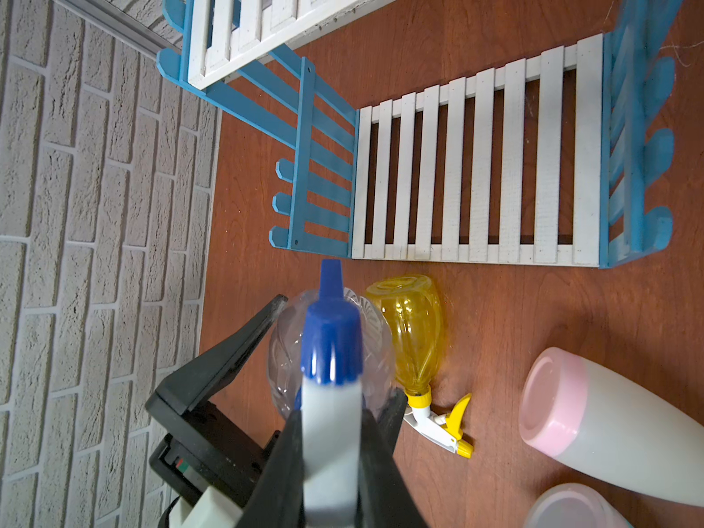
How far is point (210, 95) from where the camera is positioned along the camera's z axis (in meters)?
0.248

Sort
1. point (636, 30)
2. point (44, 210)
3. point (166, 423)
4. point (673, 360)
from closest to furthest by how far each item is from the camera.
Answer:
point (166, 423)
point (636, 30)
point (673, 360)
point (44, 210)

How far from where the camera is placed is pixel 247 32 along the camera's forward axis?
18.8 centimetres

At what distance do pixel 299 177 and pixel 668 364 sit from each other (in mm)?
385

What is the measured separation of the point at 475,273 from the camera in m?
0.368

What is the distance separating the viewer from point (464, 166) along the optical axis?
375 mm

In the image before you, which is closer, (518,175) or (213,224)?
(518,175)

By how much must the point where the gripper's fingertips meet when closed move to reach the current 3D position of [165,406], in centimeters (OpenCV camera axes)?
(-9.5, 2.2, 5.8)

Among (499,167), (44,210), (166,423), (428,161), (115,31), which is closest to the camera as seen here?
(166,423)

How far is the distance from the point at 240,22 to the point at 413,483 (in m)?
0.486

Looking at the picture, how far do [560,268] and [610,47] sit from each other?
0.668 feet

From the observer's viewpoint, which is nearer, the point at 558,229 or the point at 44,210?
the point at 558,229

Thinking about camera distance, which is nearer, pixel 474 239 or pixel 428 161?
pixel 474 239

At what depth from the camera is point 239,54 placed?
0.642ft

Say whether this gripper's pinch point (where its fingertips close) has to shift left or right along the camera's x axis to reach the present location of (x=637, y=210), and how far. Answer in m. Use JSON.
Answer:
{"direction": "right", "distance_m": 0.171}

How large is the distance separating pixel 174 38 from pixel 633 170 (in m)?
0.749

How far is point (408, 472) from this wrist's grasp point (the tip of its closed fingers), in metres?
0.373

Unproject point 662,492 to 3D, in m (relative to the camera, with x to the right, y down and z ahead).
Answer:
(0.229, 0.158, 0.239)

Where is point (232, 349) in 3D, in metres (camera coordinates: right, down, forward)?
(-0.077, 0.051, 0.185)

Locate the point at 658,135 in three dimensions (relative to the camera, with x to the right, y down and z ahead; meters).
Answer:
(0.159, -0.062, 0.164)

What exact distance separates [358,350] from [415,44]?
1.588ft

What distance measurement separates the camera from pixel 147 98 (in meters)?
0.613

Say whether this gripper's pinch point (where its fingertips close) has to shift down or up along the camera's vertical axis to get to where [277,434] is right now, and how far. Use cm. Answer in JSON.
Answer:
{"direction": "down", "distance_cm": 6.0}

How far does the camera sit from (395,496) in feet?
0.205

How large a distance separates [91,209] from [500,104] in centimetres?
70.6

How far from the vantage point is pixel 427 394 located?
1.193ft

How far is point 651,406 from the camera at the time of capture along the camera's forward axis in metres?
0.243
